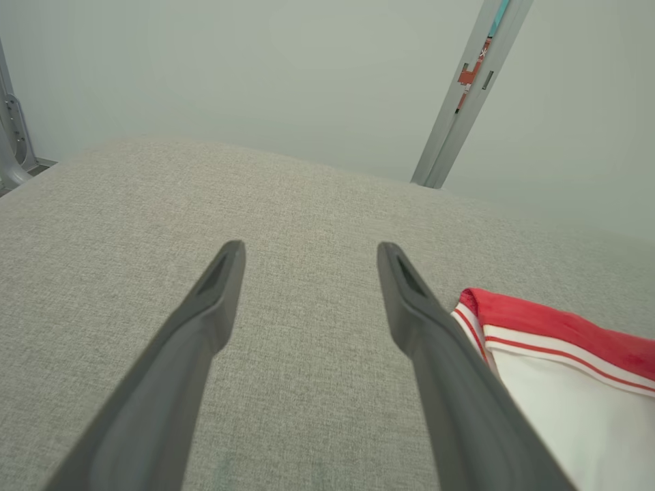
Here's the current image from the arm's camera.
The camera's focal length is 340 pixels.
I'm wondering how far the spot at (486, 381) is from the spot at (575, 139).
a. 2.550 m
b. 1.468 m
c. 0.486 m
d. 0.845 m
d
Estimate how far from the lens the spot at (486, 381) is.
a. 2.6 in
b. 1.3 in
a
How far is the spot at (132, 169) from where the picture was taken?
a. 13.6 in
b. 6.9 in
a
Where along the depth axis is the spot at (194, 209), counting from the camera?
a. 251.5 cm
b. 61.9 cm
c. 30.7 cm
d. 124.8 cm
c
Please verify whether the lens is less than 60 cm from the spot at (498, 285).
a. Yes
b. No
a
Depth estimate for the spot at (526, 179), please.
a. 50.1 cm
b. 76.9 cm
b
